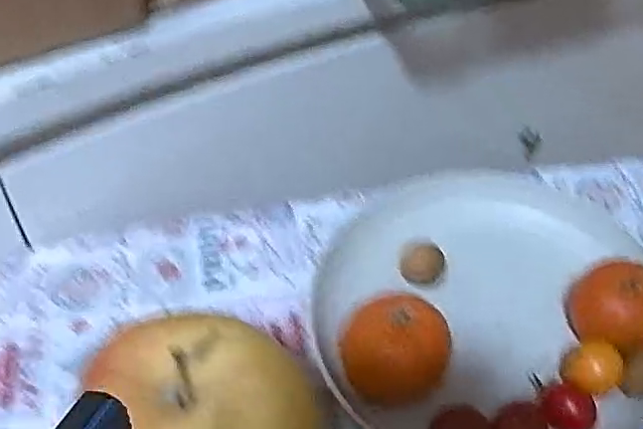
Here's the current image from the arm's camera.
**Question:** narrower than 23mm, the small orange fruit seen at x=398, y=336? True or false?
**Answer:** false

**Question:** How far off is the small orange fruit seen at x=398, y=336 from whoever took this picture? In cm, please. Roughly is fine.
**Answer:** 26

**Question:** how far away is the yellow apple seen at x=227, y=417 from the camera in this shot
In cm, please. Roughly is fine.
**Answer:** 19

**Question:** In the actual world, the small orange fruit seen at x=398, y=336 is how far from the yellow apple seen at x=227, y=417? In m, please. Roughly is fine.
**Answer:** 0.09

